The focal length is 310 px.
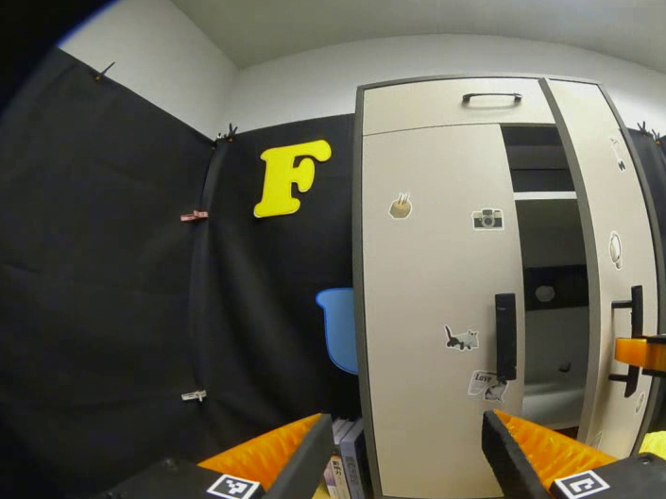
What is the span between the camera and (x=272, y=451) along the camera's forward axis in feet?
0.33

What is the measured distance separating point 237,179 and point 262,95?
2.609 ft

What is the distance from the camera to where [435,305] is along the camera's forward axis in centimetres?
43.6

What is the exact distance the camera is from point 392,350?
0.45 metres

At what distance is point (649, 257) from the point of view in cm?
28.1

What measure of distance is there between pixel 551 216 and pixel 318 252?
2.242 feet

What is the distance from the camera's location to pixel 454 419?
15.25 inches

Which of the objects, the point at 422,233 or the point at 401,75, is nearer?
the point at 422,233

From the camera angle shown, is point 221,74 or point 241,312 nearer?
point 241,312

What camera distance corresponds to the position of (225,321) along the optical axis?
0.99 m

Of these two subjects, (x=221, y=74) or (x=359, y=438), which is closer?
(x=359, y=438)

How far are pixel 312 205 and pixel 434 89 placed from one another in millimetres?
599

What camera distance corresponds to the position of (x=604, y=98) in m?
0.36

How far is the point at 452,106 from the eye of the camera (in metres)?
0.49

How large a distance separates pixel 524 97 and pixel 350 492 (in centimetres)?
107.9

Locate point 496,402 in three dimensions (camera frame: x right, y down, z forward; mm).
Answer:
(245, 274, 365)

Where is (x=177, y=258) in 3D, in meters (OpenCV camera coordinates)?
(-0.545, 0.024, 0.950)
